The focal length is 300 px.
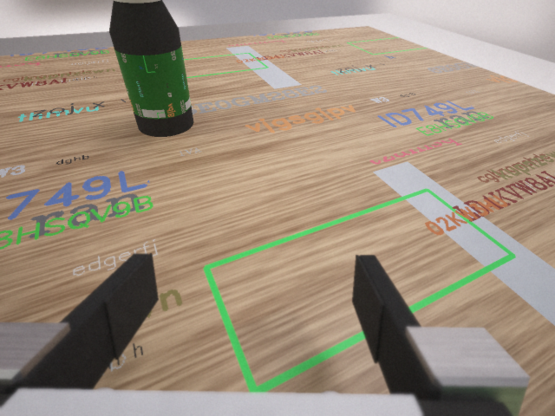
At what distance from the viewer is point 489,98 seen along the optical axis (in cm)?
31.5

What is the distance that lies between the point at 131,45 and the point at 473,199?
0.236m

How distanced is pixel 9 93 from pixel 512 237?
1.353 ft

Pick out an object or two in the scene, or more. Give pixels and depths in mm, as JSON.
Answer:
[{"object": "bottle", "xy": [152, 66], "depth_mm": 197}]

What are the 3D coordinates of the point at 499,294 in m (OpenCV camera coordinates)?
(0.104, 0.040, 0.141)

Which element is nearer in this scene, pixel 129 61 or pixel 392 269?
pixel 392 269

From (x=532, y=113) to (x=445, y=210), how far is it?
0.202m

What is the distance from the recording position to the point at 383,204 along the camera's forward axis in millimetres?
185

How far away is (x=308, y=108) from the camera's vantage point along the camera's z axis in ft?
0.915

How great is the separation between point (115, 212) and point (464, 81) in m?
0.385

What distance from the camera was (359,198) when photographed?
188 millimetres

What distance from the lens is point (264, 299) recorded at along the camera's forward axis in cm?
13.4

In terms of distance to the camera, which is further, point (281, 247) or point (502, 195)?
point (502, 195)

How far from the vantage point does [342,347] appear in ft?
0.395

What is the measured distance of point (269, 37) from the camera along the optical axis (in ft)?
1.488

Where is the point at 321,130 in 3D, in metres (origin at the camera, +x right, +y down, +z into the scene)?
(0.036, -0.064, 0.250)

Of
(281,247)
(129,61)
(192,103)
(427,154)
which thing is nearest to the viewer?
(281,247)

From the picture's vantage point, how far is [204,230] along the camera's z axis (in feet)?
0.536
